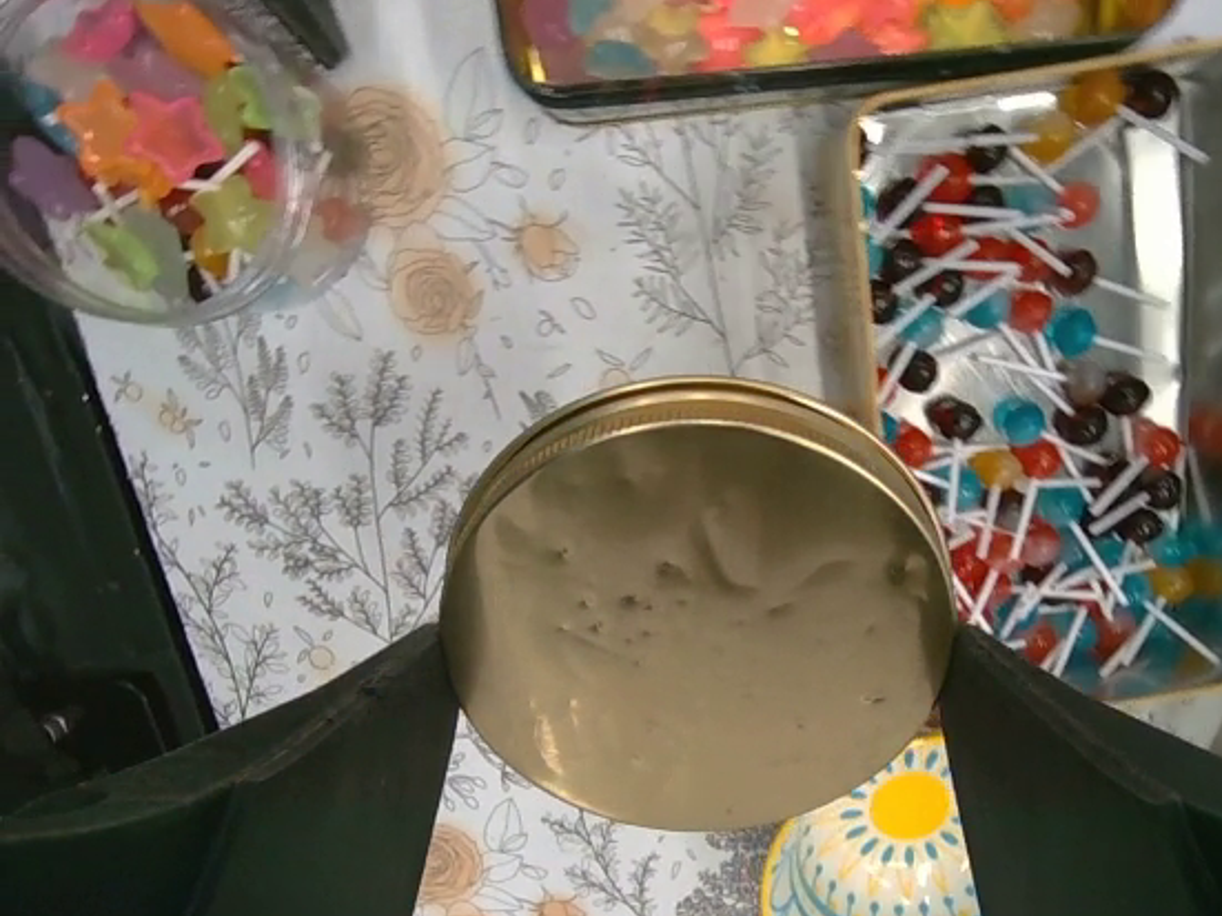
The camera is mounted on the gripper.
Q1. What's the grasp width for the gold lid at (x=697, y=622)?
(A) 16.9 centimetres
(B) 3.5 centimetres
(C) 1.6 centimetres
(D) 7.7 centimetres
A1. (D) 7.7 centimetres

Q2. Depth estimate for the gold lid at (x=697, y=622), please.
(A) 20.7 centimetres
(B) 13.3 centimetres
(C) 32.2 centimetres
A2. (B) 13.3 centimetres

